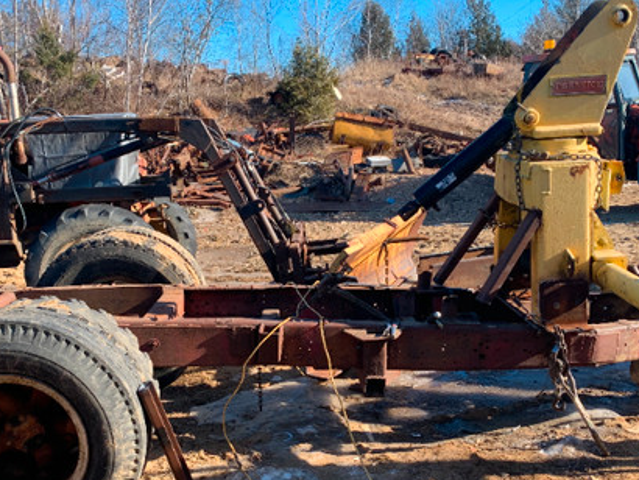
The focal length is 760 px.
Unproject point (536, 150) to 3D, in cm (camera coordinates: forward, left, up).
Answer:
(386, -108, 44)

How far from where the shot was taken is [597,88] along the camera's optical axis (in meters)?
3.79

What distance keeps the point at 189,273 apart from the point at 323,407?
139 cm

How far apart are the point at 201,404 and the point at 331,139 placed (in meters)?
15.5

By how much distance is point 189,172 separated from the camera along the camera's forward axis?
16158mm

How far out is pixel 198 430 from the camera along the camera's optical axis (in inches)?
176

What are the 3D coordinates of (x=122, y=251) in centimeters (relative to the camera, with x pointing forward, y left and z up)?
(522, 135, -8)

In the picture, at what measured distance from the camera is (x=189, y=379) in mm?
5468

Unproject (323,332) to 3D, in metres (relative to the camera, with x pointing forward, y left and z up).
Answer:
(3.74, -0.02, -0.46)

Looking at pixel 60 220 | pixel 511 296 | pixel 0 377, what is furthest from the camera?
pixel 60 220

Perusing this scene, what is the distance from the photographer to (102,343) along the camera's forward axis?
10.7ft

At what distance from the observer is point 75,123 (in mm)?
6264

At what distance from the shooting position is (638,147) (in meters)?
12.7

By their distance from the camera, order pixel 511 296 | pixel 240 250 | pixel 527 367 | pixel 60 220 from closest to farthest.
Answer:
pixel 527 367 → pixel 511 296 → pixel 60 220 → pixel 240 250

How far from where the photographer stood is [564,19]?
37121 millimetres

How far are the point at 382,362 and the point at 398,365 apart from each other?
0.11 metres

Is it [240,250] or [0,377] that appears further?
[240,250]

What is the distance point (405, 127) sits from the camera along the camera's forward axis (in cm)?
1872

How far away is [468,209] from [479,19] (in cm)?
3086

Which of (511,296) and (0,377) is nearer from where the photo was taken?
(0,377)

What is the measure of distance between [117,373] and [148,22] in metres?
22.5

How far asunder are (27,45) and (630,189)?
16.8m

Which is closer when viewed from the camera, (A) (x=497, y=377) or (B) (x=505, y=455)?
(B) (x=505, y=455)
